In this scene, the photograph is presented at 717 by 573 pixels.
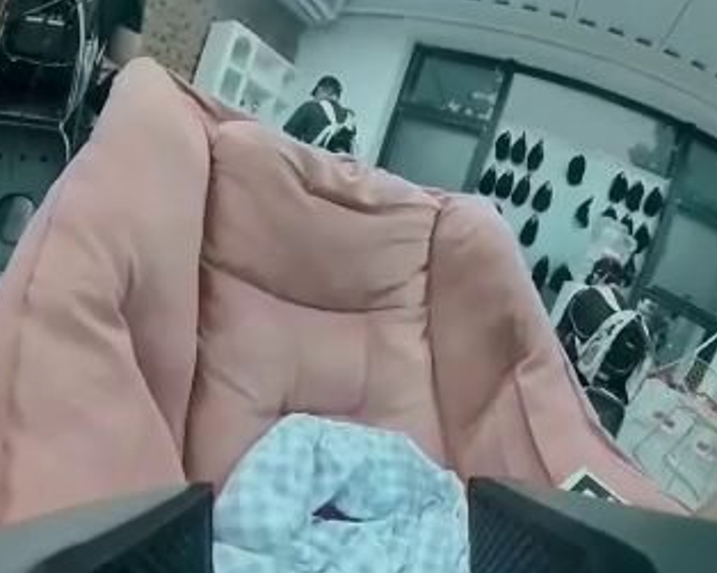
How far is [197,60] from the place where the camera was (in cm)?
231.9

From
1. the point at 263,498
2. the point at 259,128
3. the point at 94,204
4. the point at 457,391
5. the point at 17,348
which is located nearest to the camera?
the point at 17,348

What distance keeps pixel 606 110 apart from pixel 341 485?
12.096ft

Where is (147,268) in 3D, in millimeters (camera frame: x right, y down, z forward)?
(-169, -17, 249)

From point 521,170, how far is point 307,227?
3.105 metres

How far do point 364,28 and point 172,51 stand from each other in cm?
183.6

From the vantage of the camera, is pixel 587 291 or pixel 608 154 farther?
pixel 608 154

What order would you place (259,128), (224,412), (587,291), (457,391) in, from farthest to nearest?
(587,291) → (457,391) → (259,128) → (224,412)

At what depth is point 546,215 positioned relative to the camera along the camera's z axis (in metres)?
2.891

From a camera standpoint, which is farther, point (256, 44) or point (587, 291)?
point (256, 44)

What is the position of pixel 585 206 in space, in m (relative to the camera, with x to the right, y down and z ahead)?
(2.000, -0.727, 2.761)

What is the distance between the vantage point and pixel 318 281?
1.456ft

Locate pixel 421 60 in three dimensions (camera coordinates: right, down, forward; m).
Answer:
(0.641, -2.259, 3.143)

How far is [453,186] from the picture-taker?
3153mm

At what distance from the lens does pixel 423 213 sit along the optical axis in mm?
548

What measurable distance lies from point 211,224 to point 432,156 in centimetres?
318.2

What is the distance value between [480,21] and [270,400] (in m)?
3.444

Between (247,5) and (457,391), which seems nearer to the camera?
(457,391)

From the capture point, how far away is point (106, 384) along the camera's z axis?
0.175m

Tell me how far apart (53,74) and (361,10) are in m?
3.103

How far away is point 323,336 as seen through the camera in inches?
17.52

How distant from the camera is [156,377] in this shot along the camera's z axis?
0.244 m

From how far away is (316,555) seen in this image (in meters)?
0.267
